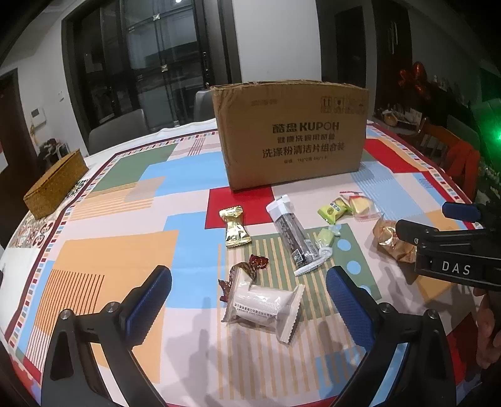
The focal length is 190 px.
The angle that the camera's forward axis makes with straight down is 51 degrees.
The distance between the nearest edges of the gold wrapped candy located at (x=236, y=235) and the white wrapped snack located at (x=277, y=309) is 36mm.
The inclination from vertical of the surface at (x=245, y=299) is 69 degrees.
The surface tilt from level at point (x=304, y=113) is 89 degrees.
